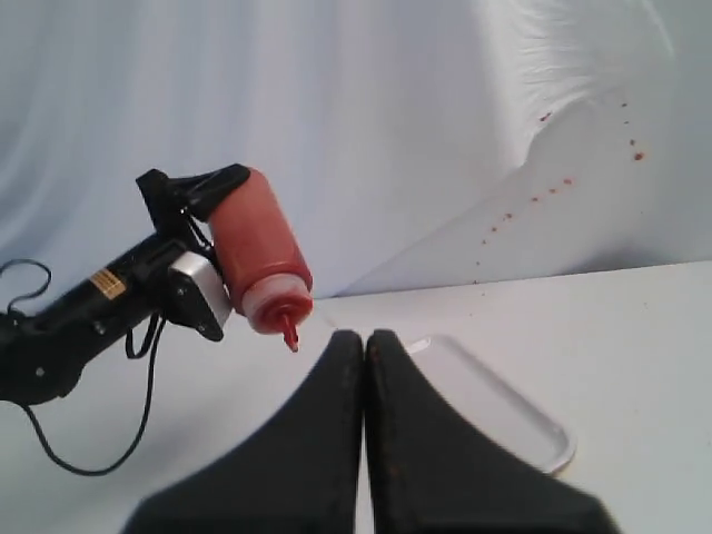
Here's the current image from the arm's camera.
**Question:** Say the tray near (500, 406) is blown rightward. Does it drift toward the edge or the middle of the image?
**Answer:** the edge

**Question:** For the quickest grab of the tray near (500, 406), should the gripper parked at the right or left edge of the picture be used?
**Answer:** right

